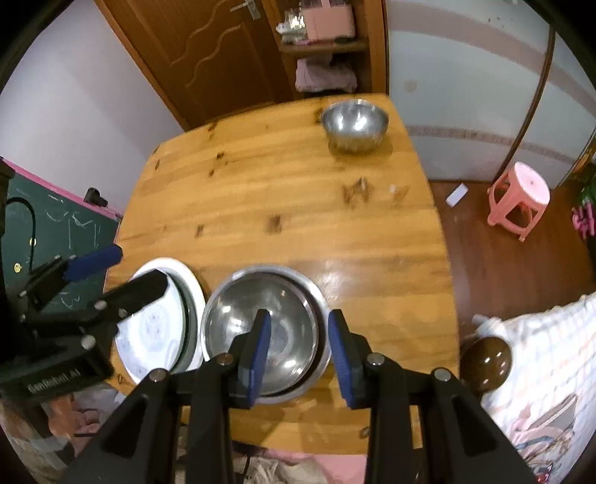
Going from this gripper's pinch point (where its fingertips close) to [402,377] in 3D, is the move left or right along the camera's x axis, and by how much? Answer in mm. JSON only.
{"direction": "right", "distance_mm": 36}

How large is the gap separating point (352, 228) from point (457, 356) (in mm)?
220

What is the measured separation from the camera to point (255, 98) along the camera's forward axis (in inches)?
47.43

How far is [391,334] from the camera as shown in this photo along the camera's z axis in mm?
237

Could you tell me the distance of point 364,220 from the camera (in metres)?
0.30

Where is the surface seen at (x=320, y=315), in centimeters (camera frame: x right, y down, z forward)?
(2.0, 5.7, 21.3)

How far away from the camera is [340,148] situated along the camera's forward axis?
1.152ft

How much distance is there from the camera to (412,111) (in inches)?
25.95

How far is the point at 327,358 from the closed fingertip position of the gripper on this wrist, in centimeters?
9.7

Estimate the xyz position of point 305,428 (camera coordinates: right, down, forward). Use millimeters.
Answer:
(8, 206, 216)

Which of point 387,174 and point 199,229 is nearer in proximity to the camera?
point 387,174

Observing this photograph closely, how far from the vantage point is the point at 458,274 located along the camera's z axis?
2.737ft

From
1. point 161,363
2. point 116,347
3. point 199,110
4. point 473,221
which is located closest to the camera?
point 161,363

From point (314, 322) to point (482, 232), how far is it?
3.726 feet

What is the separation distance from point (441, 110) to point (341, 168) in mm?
705

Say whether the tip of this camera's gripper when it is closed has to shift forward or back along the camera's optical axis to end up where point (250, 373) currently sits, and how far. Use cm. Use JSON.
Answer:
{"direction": "back", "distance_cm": 5.5}

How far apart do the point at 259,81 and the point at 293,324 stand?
1.46 meters

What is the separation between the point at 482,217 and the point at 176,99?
2.01 meters

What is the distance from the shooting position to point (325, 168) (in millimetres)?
347

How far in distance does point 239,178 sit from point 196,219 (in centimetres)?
10.6

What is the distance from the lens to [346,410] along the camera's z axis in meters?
0.21

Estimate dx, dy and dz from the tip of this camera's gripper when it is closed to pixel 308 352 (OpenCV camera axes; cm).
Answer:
(0.8, 5.1, 6.5)

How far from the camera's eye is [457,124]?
2.151 ft

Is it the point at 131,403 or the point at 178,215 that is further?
the point at 178,215

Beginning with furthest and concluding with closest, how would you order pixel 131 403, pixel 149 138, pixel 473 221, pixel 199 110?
pixel 199 110 → pixel 149 138 → pixel 473 221 → pixel 131 403

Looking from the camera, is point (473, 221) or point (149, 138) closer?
point (473, 221)

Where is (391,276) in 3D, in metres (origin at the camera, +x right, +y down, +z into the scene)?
(0.114, 0.025, 0.262)
